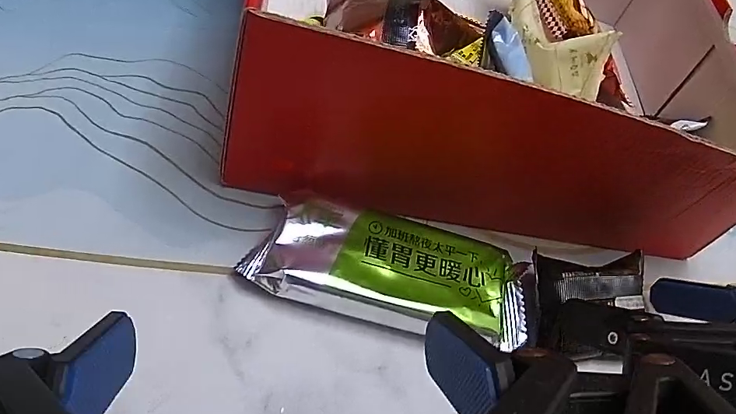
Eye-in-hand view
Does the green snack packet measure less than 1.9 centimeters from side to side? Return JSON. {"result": false}
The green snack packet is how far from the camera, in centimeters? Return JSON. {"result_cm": 23.6}
